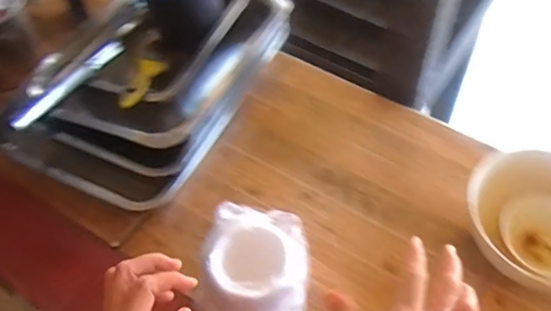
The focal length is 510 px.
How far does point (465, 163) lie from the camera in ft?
2.288

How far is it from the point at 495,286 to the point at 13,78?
797mm

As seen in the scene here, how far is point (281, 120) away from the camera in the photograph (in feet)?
2.452

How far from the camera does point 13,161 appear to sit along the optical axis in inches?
29.72

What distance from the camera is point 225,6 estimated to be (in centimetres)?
76.4

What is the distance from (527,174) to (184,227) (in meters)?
0.433

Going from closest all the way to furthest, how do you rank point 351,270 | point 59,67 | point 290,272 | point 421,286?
1. point 421,286
2. point 290,272
3. point 351,270
4. point 59,67

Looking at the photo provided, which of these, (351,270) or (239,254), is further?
(351,270)

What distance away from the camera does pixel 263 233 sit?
54.6cm

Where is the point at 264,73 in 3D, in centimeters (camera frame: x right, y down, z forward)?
(-1.6, -12.5, 77.3)

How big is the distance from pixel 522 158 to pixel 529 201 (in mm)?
54

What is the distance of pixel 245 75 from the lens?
68.6 cm

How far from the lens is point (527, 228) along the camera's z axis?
2.009 ft

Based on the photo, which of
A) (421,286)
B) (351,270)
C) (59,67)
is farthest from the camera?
(59,67)

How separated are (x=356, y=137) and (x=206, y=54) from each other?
0.246 m

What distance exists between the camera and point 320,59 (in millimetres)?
834

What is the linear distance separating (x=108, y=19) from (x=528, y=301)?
2.266 feet

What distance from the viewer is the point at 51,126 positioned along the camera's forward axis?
0.678m

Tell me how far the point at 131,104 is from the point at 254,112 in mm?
175

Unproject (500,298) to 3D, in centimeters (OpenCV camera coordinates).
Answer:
(26.0, 16.4, 58.5)

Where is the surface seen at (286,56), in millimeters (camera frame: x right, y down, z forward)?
(18, -155, 794)

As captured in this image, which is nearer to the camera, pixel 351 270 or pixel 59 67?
pixel 351 270

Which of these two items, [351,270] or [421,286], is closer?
[421,286]
